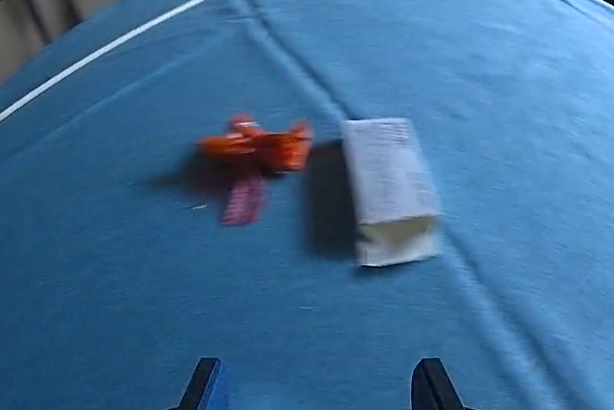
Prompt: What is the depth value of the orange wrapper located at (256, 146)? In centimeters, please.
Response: 32.2

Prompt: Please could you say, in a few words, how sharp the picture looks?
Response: Rather blurry, lacking fine detail

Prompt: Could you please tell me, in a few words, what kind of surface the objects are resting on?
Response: A blue cloth surface

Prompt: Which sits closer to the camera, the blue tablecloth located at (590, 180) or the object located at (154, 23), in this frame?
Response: blue tablecloth

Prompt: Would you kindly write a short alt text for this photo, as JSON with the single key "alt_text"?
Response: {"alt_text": "A white box beside a crumpled orange and pink item, with two dark gripper tips at the bottom edge."}

